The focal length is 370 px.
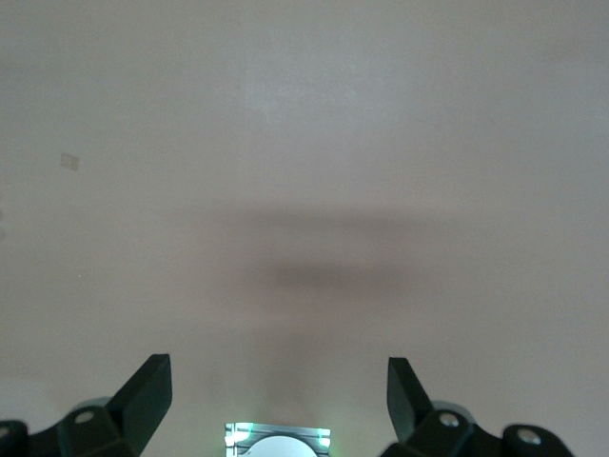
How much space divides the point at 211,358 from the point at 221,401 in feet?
0.300

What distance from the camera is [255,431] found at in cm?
69.7

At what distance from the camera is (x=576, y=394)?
651 mm

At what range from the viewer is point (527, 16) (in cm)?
51.0

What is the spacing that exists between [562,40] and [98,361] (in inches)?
36.06

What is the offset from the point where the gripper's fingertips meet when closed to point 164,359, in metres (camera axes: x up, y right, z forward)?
(0.008, -0.047, -0.016)

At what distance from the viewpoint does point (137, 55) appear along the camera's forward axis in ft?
1.778

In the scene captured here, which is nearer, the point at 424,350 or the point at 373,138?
the point at 373,138

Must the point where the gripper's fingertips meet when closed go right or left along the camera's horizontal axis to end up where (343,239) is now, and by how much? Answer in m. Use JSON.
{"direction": "right", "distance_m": 0.071}

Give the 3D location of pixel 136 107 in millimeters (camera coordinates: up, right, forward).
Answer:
(188, -261, 560)

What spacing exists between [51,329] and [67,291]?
8.5cm

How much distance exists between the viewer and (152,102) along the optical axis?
21.94 inches

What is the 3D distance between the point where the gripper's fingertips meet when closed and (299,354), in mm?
514

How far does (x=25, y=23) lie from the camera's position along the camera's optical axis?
1.763 ft

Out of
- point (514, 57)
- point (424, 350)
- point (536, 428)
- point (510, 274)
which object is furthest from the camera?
point (424, 350)

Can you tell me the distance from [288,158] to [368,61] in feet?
0.599

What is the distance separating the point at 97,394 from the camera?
69.0 centimetres

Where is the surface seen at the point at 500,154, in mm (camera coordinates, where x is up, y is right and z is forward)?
(115, 295, 557)

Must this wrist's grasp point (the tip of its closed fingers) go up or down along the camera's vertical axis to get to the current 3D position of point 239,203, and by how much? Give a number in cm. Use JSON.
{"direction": "up", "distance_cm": 10.2}

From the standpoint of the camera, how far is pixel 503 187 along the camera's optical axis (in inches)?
22.37

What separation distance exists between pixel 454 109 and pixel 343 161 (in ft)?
0.587

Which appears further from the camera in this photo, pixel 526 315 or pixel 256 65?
pixel 526 315

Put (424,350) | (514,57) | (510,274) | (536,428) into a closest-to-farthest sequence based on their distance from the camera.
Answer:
(536,428) → (514,57) → (510,274) → (424,350)

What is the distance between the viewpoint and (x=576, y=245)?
1.922ft

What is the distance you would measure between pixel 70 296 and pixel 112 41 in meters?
0.428

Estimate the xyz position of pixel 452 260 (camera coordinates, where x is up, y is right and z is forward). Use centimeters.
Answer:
(-5.0, 23.8, 60.0)

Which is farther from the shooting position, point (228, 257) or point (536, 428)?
point (228, 257)
